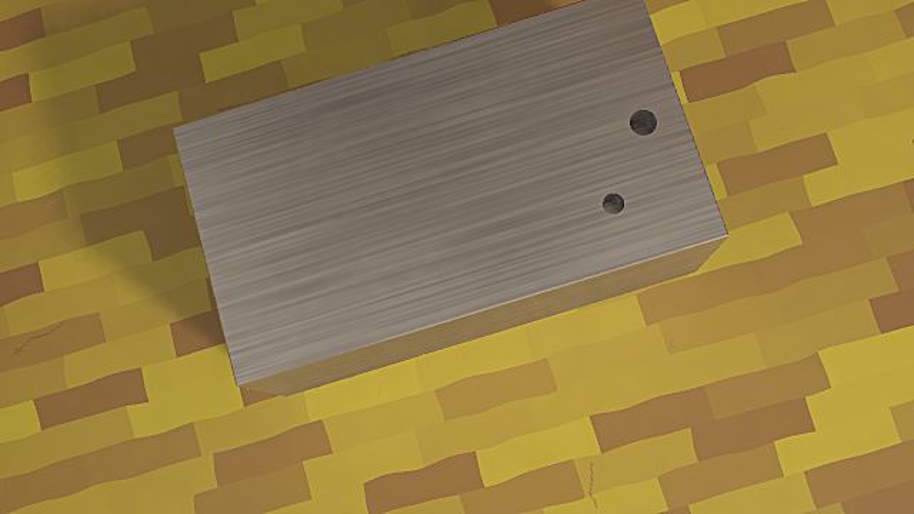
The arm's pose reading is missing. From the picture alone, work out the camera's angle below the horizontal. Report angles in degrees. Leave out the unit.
78
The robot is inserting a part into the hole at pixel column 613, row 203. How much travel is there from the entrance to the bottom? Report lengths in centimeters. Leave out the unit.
1.0
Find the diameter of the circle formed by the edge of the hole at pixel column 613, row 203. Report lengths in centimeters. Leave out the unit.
0.6
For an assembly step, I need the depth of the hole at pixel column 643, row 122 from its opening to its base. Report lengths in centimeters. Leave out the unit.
1.2
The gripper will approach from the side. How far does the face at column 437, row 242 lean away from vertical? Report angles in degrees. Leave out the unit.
90
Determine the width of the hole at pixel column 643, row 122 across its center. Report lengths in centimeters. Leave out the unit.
0.8
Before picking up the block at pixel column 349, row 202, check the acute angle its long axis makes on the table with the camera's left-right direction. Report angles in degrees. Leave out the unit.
17
